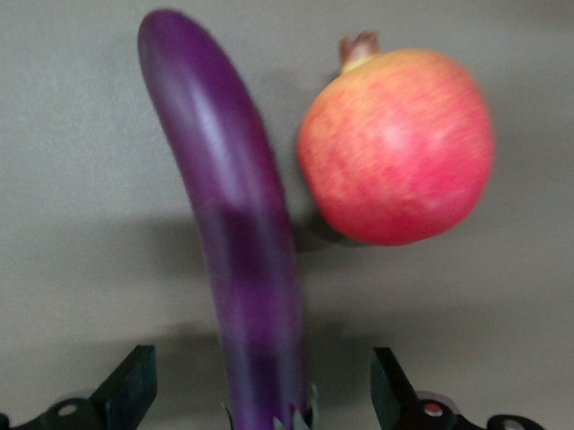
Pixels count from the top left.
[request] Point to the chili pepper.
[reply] Chili pepper not found
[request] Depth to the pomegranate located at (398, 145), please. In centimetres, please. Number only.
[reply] 13.3
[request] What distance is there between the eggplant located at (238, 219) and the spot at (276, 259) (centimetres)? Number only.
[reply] 2.5
